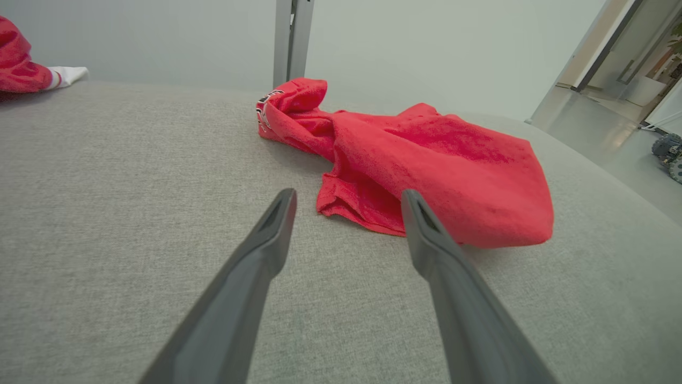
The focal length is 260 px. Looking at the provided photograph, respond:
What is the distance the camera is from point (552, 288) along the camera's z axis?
215 mm

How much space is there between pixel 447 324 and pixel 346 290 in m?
0.113

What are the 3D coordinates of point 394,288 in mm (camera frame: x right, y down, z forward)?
(37, 66, 180)

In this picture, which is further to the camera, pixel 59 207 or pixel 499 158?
pixel 499 158

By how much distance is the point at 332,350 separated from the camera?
147 millimetres

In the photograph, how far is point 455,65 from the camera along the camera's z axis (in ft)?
2.533

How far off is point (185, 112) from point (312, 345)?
0.271 m

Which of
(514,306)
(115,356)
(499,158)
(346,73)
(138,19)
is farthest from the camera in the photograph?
(346,73)

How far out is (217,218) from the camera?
7.36 inches

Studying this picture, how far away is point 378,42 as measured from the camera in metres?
0.661

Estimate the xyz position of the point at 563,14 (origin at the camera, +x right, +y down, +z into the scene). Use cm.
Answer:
(69.0, -55.0, 75.6)

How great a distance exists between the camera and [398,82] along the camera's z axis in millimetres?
756

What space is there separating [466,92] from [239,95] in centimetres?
77.2

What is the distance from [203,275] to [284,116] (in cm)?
13.1

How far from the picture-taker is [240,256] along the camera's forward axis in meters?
0.075

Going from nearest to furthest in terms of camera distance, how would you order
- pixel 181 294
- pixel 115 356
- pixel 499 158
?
1. pixel 115 356
2. pixel 181 294
3. pixel 499 158

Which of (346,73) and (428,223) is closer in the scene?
(428,223)

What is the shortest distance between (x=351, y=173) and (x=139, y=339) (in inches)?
6.57

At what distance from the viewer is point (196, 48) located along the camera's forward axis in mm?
552

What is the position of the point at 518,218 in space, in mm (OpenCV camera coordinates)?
(115, 17, 169)

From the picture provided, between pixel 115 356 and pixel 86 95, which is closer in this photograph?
pixel 115 356

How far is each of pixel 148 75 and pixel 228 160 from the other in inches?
20.22

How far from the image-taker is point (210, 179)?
21.2 centimetres
